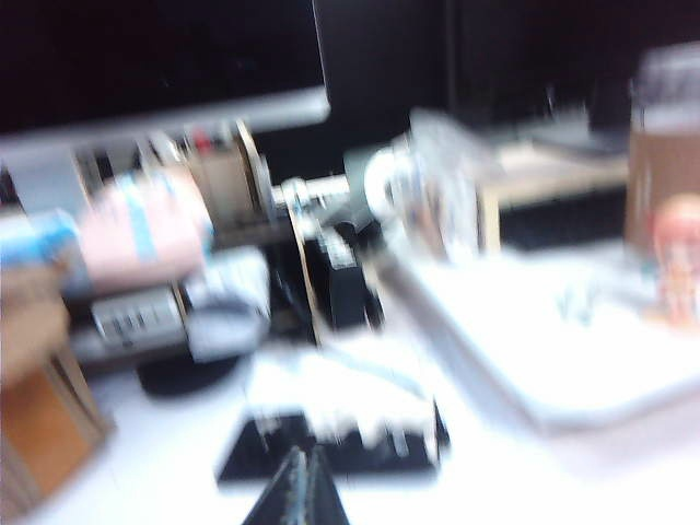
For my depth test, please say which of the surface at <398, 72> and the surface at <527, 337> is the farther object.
the surface at <398, 72>
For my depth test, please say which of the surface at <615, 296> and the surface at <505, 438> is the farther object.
the surface at <615, 296>
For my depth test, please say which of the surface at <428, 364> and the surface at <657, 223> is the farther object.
the surface at <428, 364>
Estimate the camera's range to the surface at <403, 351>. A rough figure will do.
approx. 51 cm
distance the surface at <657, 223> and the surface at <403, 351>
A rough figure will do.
approx. 26 cm
